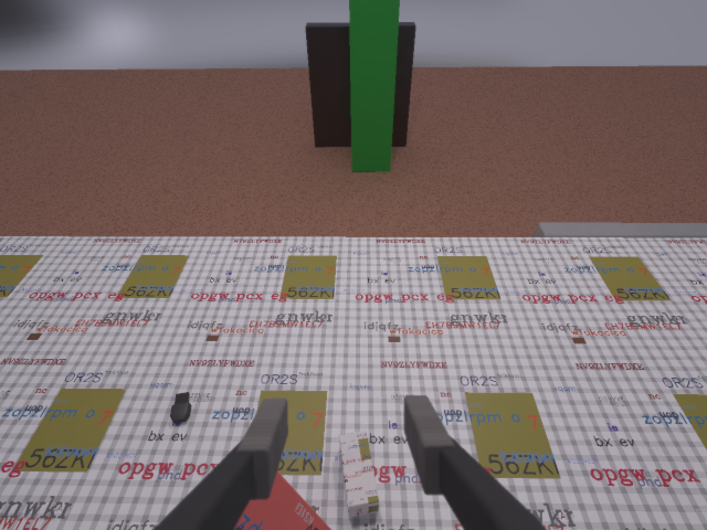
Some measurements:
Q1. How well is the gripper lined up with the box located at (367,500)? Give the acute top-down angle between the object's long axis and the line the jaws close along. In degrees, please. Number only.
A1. 83

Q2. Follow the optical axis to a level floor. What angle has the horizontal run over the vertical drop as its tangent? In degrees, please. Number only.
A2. 47

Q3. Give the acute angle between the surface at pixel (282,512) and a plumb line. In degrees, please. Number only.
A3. 27

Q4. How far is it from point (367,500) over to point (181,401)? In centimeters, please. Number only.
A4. 24.1

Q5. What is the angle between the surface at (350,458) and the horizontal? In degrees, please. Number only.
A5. 0

